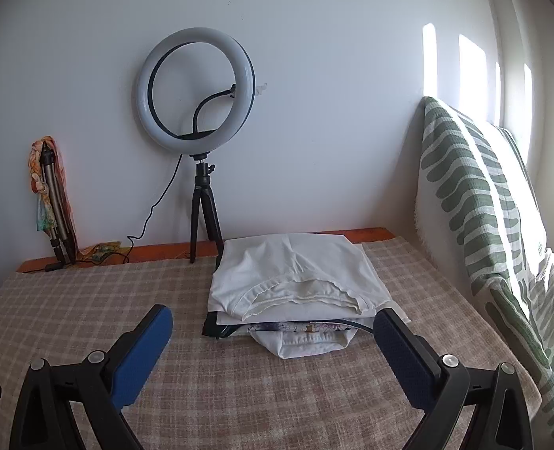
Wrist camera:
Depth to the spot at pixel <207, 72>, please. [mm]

420mm

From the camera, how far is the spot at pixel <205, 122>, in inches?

18.4in

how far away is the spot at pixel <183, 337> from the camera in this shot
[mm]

318mm

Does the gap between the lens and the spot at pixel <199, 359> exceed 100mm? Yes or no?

yes

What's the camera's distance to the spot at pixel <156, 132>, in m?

0.423m

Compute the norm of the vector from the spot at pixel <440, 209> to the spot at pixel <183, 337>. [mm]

632mm

